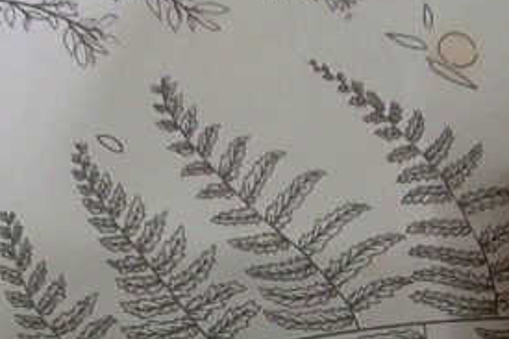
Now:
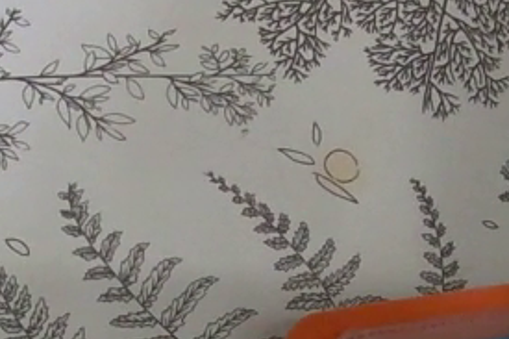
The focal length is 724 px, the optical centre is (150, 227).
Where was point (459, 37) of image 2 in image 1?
out of view
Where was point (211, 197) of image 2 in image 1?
[315, 87]
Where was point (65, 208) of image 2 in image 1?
[159, 102]
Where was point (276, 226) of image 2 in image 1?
[387, 116]
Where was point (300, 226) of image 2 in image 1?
[414, 115]
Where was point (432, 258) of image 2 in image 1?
out of view
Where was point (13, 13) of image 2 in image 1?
out of view
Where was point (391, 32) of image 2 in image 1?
out of view
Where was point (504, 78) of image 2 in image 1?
out of view
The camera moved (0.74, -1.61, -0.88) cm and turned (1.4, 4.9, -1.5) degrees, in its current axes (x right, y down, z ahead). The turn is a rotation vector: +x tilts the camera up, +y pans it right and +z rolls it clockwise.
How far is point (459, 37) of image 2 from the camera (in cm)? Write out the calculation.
In image 1: out of view, so can't triangulate
Estimated depth ≈ 16.1 cm
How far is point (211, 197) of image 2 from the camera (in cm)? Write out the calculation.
In image 1: (315, 87)
Lens distortion: small
With the camera's turn undone = (315, 87) rotated by (-1.4, -4.9, 1.5) degrees = (254, 111)
Disparity in y = 111 - 197 = -86 px
Pixels from centre = 111 - 227 = -116 px
Depth = (focal length × move down - pixels from centre × move ahead) / disparity = (724 × (-1.61) - (-116) × (-0.88)) / (-86) = (-1165.64 - 102.08) / (-86) = -1267.72 / (-86) = 14.7 cm
